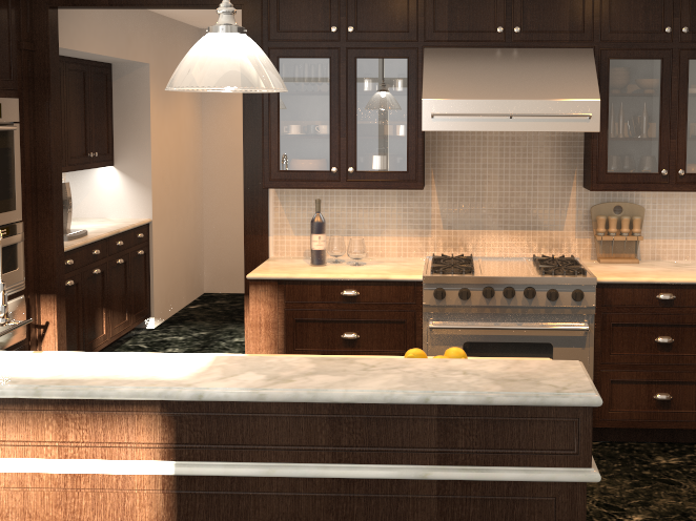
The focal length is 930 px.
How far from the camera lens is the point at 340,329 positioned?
503 cm

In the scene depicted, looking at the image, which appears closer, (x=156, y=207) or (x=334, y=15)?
(x=334, y=15)

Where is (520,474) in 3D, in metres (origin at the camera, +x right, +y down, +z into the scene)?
(0.41, 0.51, 2.22)

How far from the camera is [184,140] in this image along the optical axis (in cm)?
856

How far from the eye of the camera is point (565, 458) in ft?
7.28

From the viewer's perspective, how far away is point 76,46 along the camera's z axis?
6.10m

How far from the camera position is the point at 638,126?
4.98m

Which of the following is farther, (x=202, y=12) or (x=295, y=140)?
(x=202, y=12)

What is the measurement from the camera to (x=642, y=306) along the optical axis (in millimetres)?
4820

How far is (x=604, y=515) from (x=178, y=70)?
2822 mm

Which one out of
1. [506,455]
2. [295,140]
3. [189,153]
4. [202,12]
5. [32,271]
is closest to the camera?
[506,455]

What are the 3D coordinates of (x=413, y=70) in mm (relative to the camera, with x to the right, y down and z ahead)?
(362, -1050, 5068)

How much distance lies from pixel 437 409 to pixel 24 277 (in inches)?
155

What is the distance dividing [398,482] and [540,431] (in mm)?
363

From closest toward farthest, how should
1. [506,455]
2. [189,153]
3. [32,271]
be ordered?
[506,455] → [32,271] → [189,153]

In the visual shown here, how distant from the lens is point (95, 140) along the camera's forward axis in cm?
730

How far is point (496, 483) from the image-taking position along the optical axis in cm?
225

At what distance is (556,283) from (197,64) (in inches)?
115

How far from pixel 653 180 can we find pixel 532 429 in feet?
10.4

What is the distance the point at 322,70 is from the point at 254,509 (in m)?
3.25

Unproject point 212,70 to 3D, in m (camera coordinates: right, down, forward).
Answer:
(-0.34, -0.47, 2.32)

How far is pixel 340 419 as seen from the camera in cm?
228

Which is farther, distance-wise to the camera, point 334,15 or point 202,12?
point 202,12
